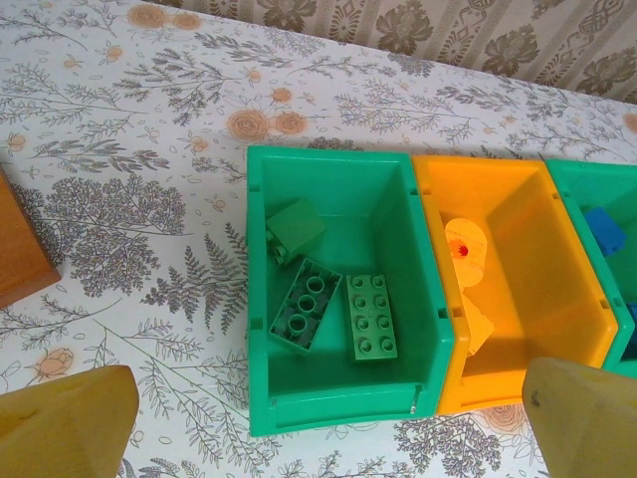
If x runs from the photo's left edge rightward, is the green brick at (368, 299)'s x minus the blue lego at (609, 234)'s x negative?
[1] yes [2] no
[1] yes
Suppose a bug flipped the camera feed horizontally. Would the green brick at (368, 299) then show up to the left or right of the blue lego at (609, 234)?
[1] right [2] left
[1] right
